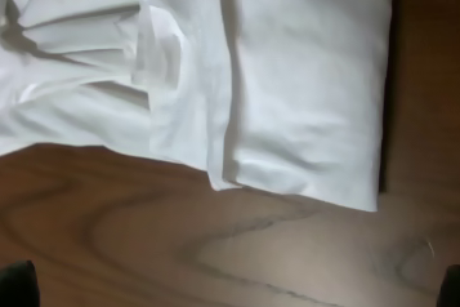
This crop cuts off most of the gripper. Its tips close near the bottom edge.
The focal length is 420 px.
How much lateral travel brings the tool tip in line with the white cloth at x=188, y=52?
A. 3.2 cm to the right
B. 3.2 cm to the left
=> B. 3.2 cm to the left
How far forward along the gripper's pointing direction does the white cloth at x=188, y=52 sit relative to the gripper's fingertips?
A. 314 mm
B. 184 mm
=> B. 184 mm
